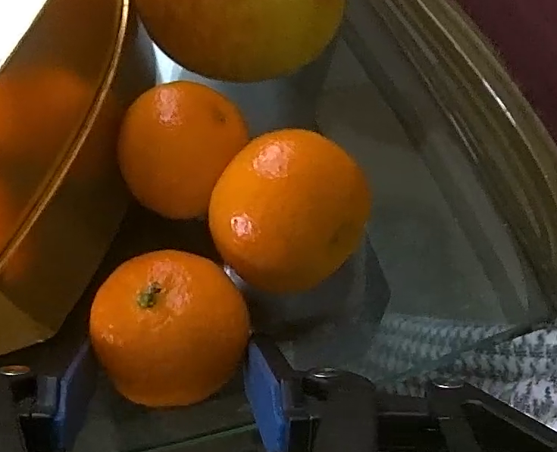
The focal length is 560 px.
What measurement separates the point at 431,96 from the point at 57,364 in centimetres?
22.3

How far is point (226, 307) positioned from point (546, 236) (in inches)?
6.98

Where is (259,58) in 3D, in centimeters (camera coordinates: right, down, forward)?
(-0.6, -6.1, 20.0)

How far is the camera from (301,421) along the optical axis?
9.4 cm

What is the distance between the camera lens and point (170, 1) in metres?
0.190

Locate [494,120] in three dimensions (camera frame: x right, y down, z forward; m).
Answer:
(0.109, -0.052, 0.266)

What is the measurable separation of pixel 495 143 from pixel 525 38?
0.197ft

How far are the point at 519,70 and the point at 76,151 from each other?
21.9cm

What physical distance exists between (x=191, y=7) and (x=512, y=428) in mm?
168

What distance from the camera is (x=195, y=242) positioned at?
0.202m

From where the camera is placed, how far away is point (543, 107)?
25.3 cm

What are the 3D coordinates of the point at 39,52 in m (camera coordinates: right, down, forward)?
(-0.058, -0.044, 0.127)

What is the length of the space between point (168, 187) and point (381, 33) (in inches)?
6.64

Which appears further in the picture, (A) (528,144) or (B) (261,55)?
(A) (528,144)

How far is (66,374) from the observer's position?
10.3 centimetres

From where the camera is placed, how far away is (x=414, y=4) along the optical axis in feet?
1.028

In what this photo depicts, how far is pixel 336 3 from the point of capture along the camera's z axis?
8.01 inches

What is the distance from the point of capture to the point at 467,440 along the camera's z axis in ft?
0.261

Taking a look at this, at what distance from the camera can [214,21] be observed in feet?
0.630
